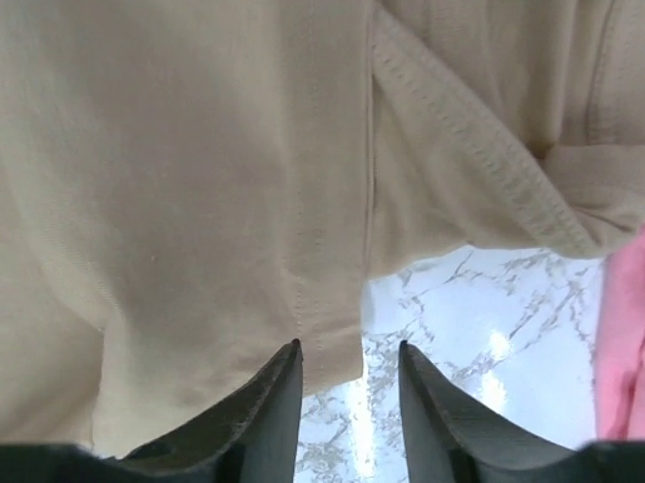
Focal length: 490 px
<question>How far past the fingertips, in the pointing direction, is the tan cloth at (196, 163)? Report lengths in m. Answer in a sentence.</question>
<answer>The tan cloth is 0.035 m ahead.</answer>
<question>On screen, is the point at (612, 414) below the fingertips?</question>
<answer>Yes.</answer>
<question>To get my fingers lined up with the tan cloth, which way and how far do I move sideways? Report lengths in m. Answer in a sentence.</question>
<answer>I'd say 0.043 m to the left.</answer>
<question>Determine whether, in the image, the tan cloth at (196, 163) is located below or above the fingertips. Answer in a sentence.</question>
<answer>The tan cloth at (196, 163) appears above the fingertips in the image.</answer>
